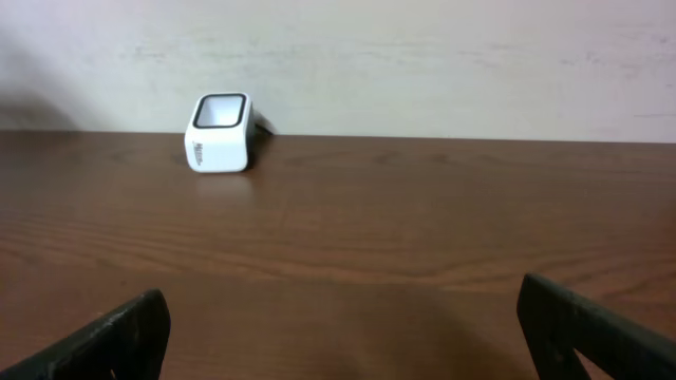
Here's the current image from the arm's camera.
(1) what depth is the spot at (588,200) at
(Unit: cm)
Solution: 42.1 cm
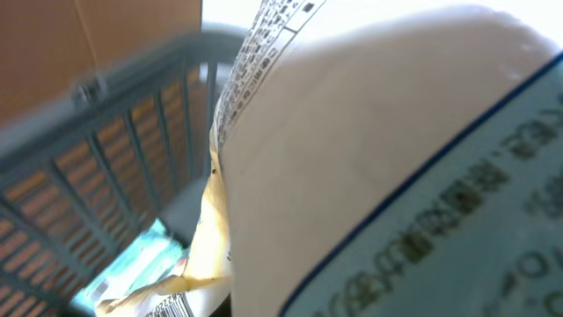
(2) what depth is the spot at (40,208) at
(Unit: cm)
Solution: 22.7 cm
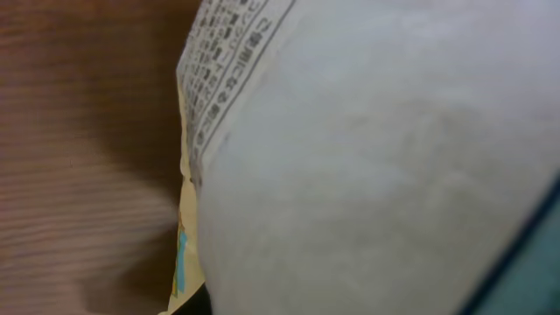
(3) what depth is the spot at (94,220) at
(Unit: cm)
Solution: 10.9 cm
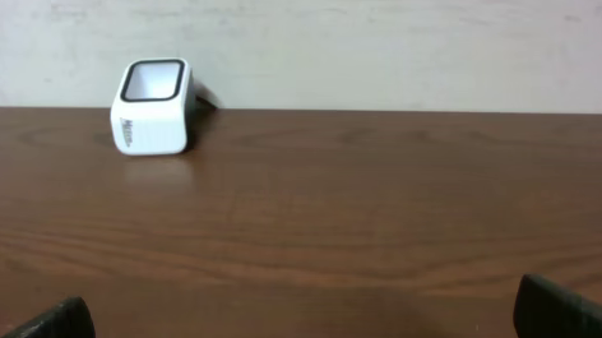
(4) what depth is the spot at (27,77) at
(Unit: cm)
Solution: 61.0 cm
